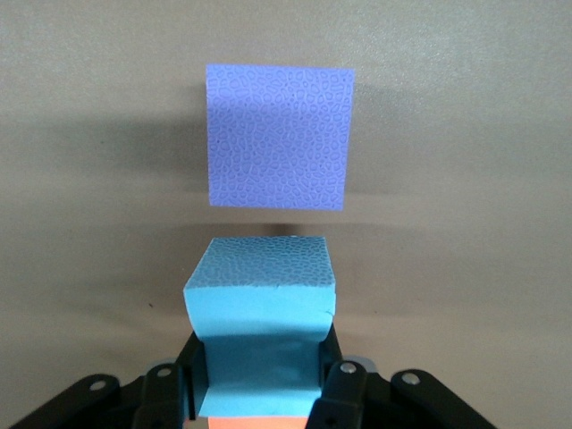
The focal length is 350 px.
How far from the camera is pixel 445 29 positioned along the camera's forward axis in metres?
0.185

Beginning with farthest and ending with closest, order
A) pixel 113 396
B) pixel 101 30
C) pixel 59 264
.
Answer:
pixel 59 264 > pixel 101 30 > pixel 113 396

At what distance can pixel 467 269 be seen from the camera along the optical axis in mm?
230

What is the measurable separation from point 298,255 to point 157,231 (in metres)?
0.111

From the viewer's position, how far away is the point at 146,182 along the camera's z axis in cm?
21.3

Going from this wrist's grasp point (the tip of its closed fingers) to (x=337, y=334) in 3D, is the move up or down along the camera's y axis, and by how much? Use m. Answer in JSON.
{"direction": "down", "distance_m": 0.025}

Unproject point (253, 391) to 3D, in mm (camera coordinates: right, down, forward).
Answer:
(-15, 73, 144)

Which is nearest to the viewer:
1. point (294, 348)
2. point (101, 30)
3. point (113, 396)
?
point (113, 396)

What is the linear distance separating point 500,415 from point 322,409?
0.263 metres

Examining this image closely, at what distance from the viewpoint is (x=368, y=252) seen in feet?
0.743

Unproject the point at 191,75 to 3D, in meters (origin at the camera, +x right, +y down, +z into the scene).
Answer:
(-0.054, -0.079, 0.193)

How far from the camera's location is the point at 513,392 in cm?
26.3

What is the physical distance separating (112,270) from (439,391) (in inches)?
8.26

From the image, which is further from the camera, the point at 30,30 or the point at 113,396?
the point at 30,30

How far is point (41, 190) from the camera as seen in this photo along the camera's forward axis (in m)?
0.215

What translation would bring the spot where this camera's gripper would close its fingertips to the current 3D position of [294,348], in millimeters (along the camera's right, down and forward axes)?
(13, -7, -26)

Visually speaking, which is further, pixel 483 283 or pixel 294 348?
pixel 483 283

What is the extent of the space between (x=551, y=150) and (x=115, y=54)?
0.258 metres

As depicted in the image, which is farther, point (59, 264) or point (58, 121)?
point (59, 264)

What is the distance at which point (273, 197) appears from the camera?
15.4 cm

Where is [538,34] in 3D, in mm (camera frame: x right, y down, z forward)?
(135, -98, 185)

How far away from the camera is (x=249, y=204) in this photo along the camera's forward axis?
15.5 cm

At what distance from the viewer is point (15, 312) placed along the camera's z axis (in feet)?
0.799

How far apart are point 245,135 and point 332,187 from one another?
43mm

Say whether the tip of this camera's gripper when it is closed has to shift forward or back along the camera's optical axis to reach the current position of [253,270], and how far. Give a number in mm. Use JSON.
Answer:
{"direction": "back", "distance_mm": 21}

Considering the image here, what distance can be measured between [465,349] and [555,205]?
0.116 meters

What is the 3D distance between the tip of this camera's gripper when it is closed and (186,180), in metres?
0.108
